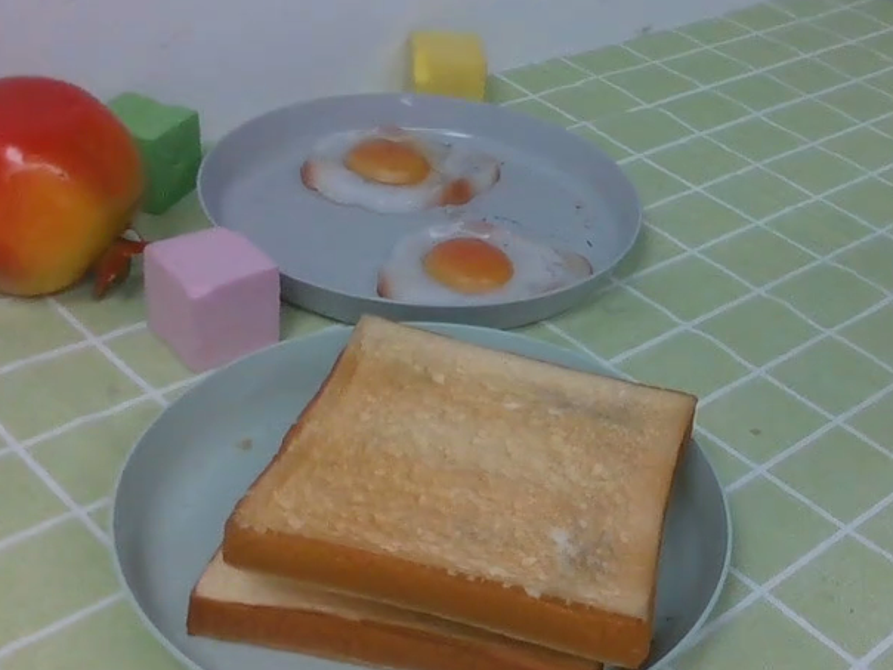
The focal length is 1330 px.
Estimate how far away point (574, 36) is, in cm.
77.2
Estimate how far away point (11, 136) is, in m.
0.460
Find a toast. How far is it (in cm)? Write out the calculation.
Location: (459, 496)
Opposite edges: (283, 439), (661, 532)
Apparent size = √((661 − 283)² + (532 − 439)²) = 389 px
Real size ≈ 10.9 cm
Distance from the camera = focal length × real size / apparent size = 1330 × 10.9 / 389 = 37.3 cm
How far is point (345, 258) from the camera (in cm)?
54.8
